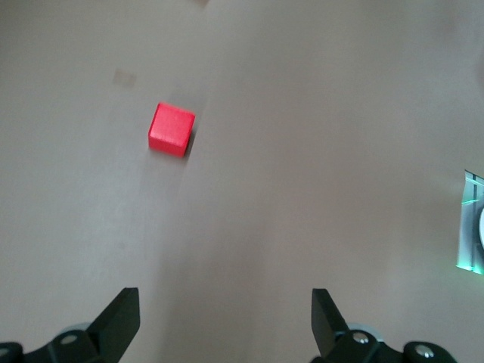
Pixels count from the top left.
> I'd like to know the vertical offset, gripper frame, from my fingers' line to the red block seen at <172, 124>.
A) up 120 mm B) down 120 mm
A
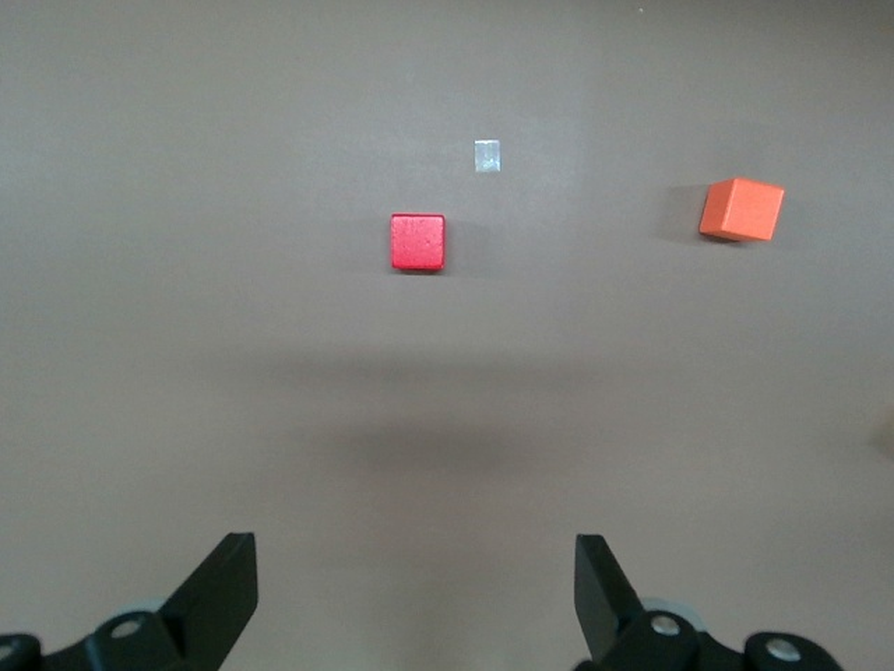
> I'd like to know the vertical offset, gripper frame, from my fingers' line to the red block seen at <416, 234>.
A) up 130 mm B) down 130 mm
A
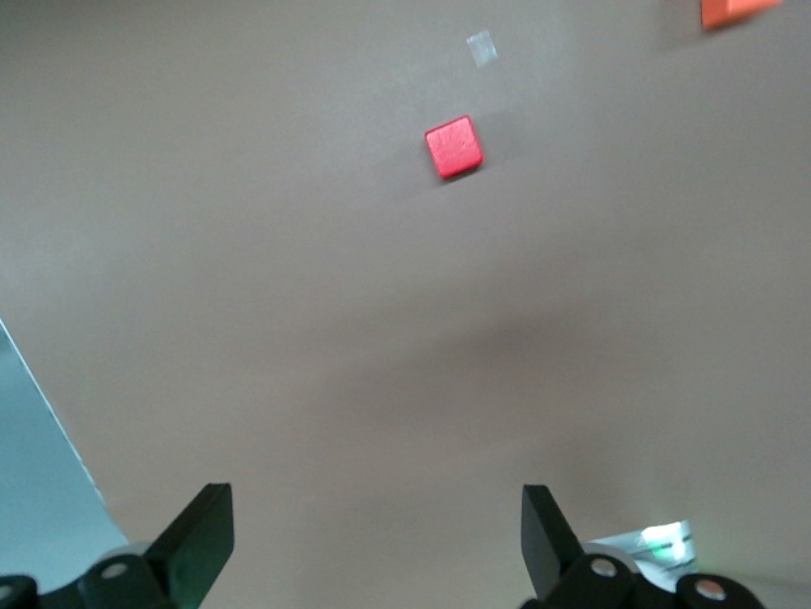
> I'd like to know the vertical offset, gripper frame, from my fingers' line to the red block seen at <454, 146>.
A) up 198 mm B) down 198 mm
A
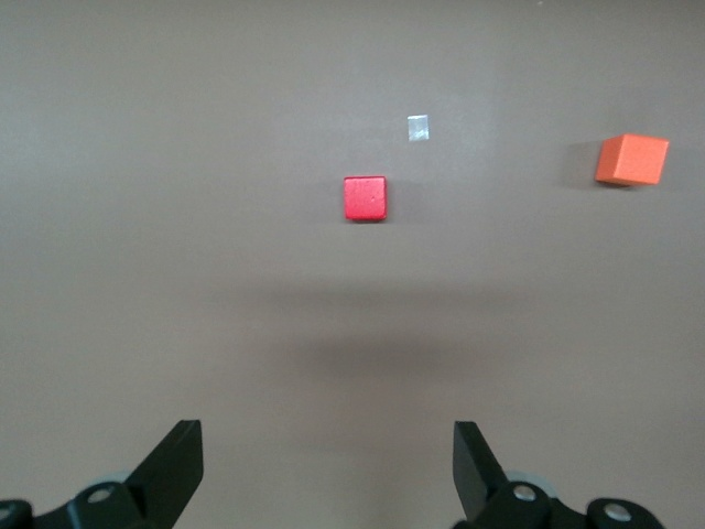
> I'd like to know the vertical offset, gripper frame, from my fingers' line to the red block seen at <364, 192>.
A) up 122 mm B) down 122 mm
A
